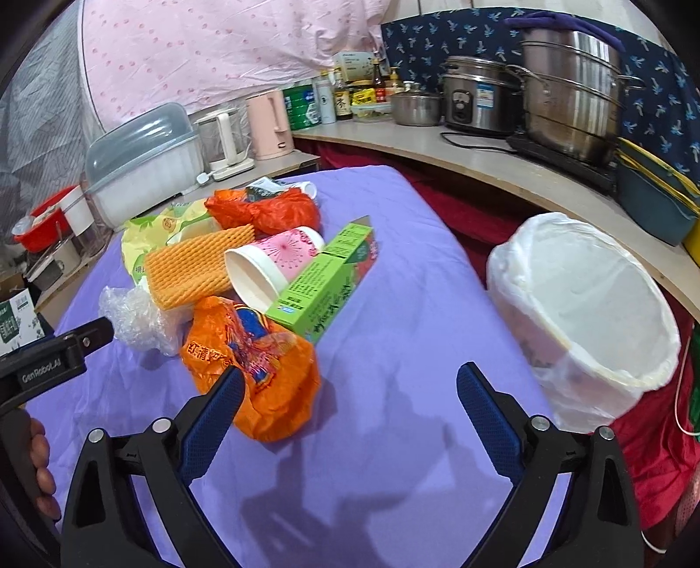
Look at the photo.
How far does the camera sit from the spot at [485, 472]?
The distance from the camera to the spot at [485, 472] is 13.5 cm.
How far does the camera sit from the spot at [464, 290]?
The distance from the camera to the spot at [464, 290] is 25.6 cm.
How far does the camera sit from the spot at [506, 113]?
The distance from the camera to the spot at [506, 113] is 57.4 cm.
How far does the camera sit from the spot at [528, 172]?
The distance from the camera to the spot at [528, 172] is 41.1 cm.
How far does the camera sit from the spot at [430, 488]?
The distance from the camera to the spot at [430, 488] is 13.4 cm.
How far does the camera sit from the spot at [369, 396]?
The distance from the camera to the spot at [369, 396] is 18.6 cm.
